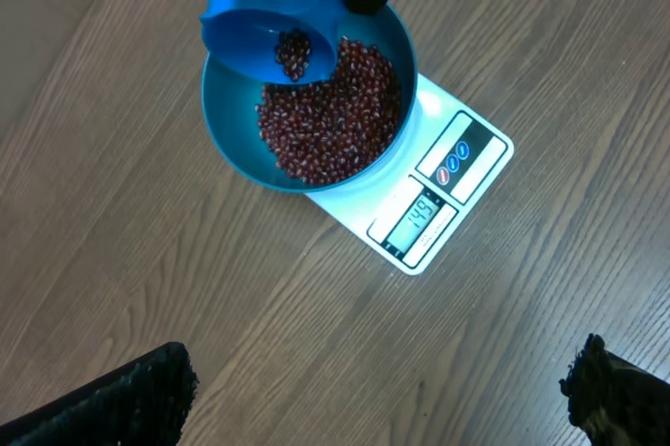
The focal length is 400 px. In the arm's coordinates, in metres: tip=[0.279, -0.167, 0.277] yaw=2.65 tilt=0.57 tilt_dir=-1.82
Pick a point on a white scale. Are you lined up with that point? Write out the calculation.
White scale: at (403, 206)
Going straight down, the gripper lands at: (436, 288)
Error right in the image ≈ -0.028 m
Error up in the image ≈ 0.075 m
Image right, in the arm's axes = (cos(yaw), sin(yaw)) = (cos(2.65), sin(2.65)) = (-0.882, 0.472)
Image up, in the arm's axes = (-sin(yaw), cos(yaw)) = (-0.472, -0.882)
Move = error right × image right + error up × image up = -0.028 × (-0.882, 0.472) + 0.075 × (-0.472, -0.882) = (-0.011, -0.079) m
Target = tip + move = (0.279, -0.167) + (-0.011, -0.079) = (0.268, -0.246) m
Distance to move = √((-0.011)² + (-0.079)²) = 0.080 m
Lined up (within 0.02 m)? 0.080 ≥ 0.02, so no
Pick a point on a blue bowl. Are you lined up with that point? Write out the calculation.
Blue bowl: at (230, 91)
Going straight down, the gripper lands at: (436, 288)
Error right in the image ≈ -0.165 m
Error up in the image ≈ 0.164 m
Image right, in the arm's axes = (cos(yaw), sin(yaw)) = (cos(2.65), sin(2.65)) = (-0.882, 0.472)
Image up, in the arm's axes = (-sin(yaw), cos(yaw)) = (-0.472, -0.882)
Move = error right × image right + error up × image up = -0.165 × (-0.882, 0.472) + 0.164 × (-0.472, -0.882) = (0.068, -0.223) m
Target = tip + move = (0.279, -0.167) + (0.068, -0.223) = (0.347, -0.390) m
Distance to move = √(0.068² + (-0.223)²) = 0.233 m
Lined up (within 0.02 m)? 0.233 ≥ 0.02, so no
